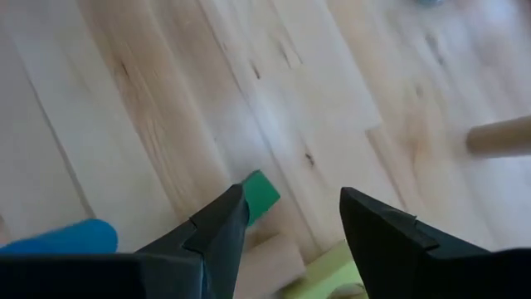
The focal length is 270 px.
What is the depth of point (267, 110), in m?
0.201
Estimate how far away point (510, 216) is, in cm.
23.9
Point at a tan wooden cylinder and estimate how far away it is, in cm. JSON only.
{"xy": [500, 139], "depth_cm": 21.3}
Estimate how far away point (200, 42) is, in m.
0.196
